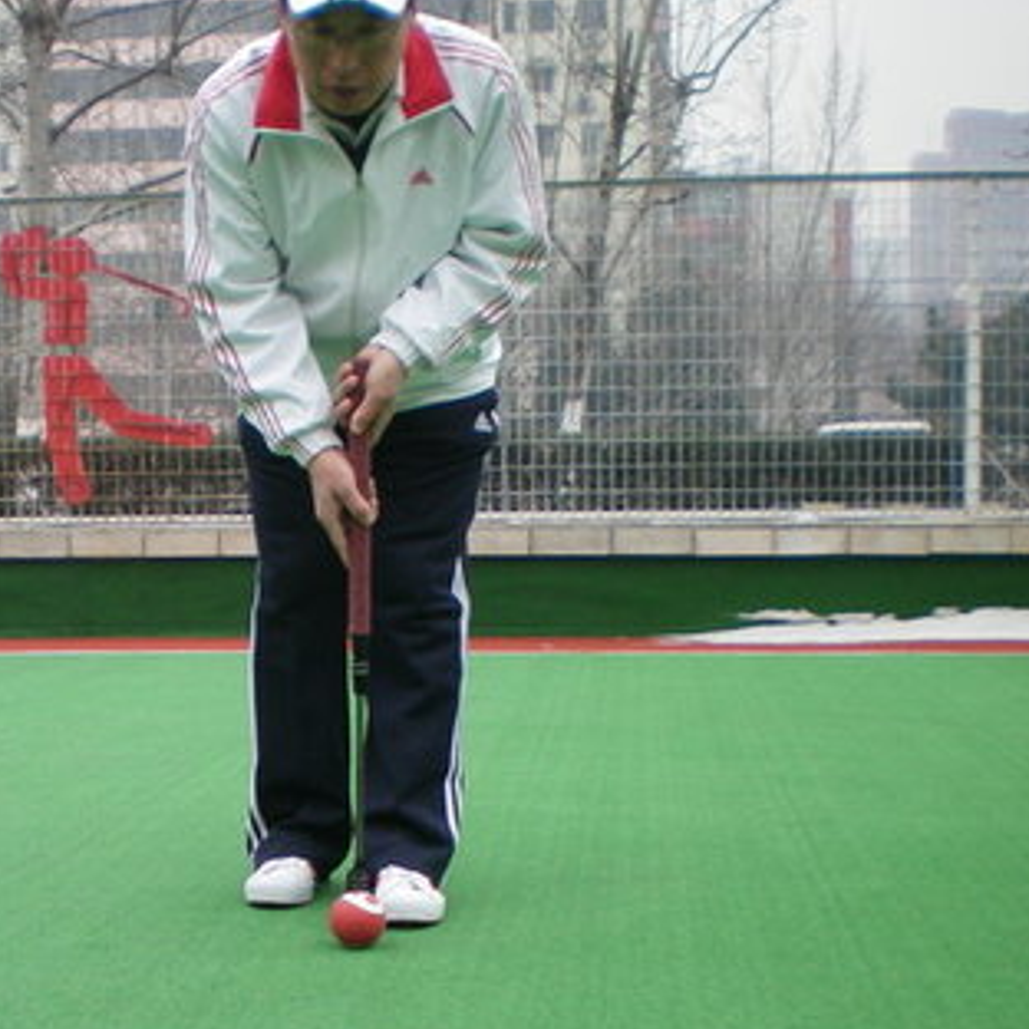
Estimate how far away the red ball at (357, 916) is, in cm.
293.0
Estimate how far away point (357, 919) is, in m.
2.893
